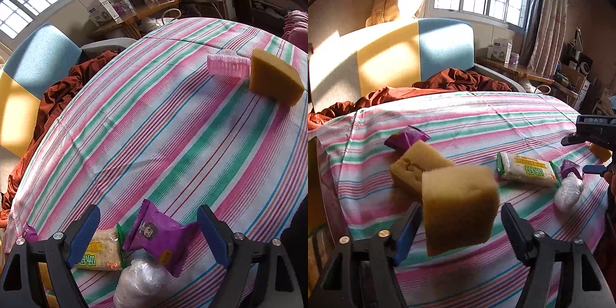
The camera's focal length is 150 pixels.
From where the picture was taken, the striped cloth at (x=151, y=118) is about 19.7 centimeters away.
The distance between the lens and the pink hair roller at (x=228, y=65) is 15.4 centimeters.
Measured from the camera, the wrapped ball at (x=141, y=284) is 8.8 centimeters away.
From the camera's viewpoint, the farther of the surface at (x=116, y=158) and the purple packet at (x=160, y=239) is the surface at (x=116, y=158).
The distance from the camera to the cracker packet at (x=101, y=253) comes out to 12.5 centimeters.
